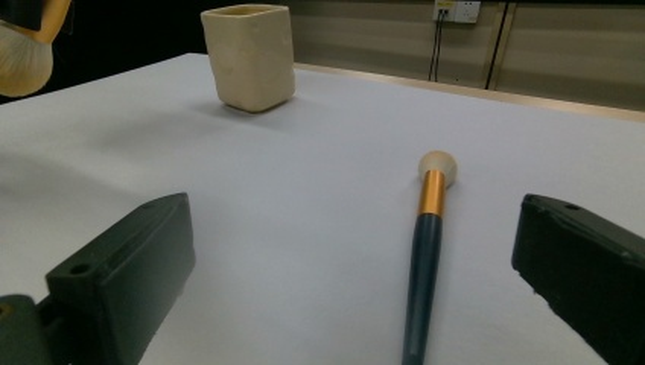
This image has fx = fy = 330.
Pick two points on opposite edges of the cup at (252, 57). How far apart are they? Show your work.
Real size ≈ 9.6 cm
Opposite edges: (210, 62), (292, 54)
Apparent size = √((292 - 210)² + (62 - 54)²) = 82 px
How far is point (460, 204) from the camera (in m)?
0.24
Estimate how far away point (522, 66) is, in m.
1.30
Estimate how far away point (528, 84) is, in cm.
132.1
